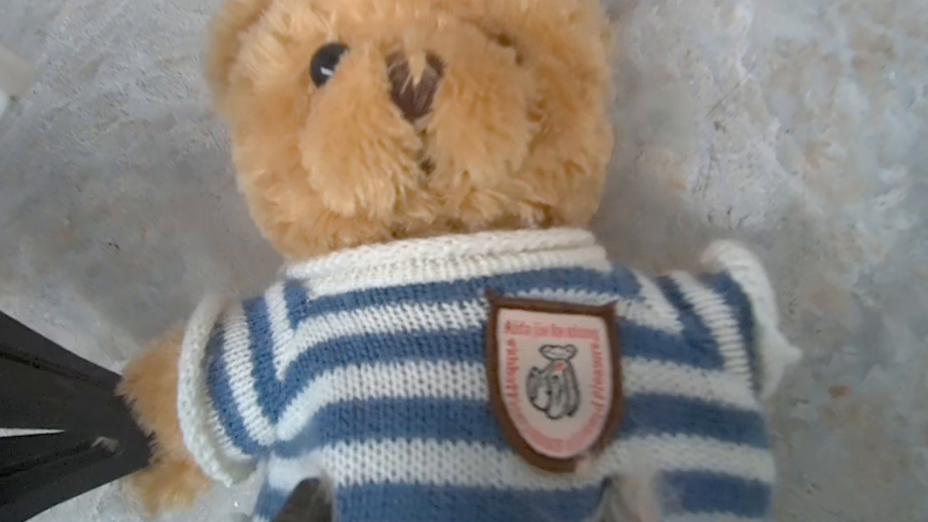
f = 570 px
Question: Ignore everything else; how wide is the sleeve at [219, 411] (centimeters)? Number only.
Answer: 2.4

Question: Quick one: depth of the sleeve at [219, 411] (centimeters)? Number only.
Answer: 16.8

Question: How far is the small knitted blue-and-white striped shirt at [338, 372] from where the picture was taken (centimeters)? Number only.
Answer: 14.3

